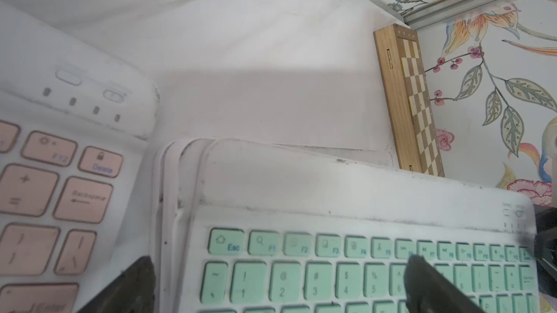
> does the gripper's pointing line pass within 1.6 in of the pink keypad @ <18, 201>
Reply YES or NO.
NO.
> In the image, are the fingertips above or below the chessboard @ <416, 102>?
Below.
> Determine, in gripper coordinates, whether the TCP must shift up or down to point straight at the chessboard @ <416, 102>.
Down.
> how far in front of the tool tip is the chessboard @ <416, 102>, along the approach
Approximately 11.3 in.
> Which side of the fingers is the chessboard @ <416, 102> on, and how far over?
Right: 7.8 in.
